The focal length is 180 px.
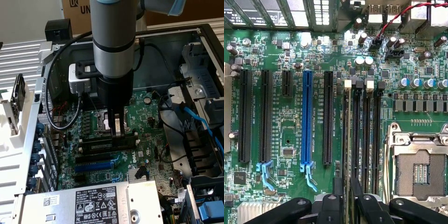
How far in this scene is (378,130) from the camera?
0.614ft

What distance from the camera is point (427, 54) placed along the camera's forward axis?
18.2 cm

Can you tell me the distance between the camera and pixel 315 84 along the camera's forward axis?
0.189 m

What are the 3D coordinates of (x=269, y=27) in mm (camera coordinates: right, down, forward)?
(-67, -85, 183)

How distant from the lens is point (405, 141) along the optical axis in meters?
0.186

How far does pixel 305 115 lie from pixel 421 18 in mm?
139

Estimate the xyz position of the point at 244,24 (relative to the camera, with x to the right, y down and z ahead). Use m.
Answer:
(-0.091, -0.087, 0.180)

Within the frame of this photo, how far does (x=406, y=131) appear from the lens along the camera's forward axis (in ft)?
0.625

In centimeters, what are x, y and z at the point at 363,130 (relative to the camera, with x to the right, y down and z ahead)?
(2.8, 1.9, 18.7)

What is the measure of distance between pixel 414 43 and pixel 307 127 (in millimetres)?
142

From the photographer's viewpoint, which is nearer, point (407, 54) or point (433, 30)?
point (433, 30)

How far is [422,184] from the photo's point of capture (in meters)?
0.187

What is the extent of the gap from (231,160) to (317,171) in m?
0.088

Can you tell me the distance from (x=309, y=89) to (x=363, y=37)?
0.073m

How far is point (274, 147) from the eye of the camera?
18.5 cm

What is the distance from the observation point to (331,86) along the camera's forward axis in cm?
18.4

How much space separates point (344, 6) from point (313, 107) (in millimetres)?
102

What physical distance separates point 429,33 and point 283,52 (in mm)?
148

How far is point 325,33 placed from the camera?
191 millimetres
